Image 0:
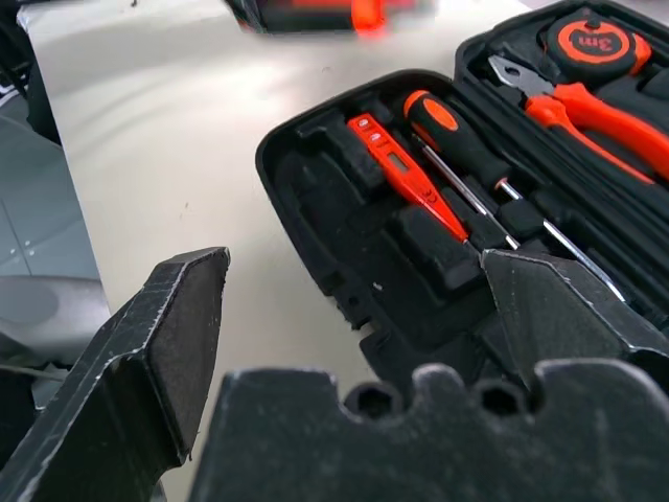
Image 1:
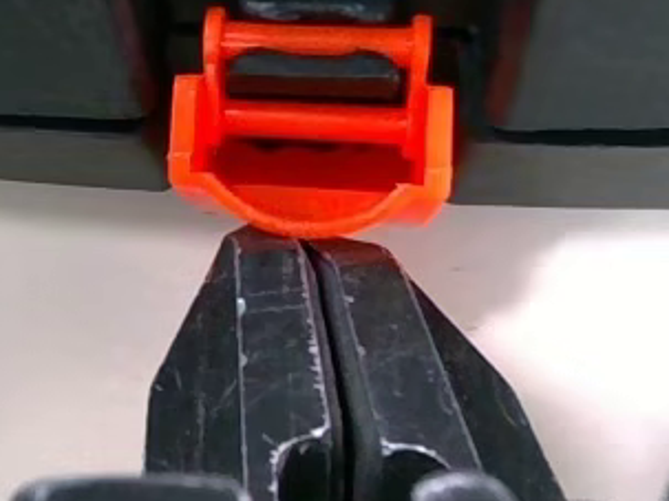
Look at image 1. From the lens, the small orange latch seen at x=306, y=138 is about 8.5 centimetres away.
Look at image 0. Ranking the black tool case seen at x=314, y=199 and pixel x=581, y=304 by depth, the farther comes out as the black tool case seen at x=314, y=199.
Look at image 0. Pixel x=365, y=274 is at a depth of 21.8 centimetres.
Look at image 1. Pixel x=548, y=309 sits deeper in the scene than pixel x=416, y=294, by 2.5 centimetres.
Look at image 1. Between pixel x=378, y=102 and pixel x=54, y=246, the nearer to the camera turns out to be pixel x=378, y=102.
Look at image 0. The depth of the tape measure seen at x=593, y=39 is 27.3 centimetres.
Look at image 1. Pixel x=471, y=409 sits 6.8 centimetres from the camera.
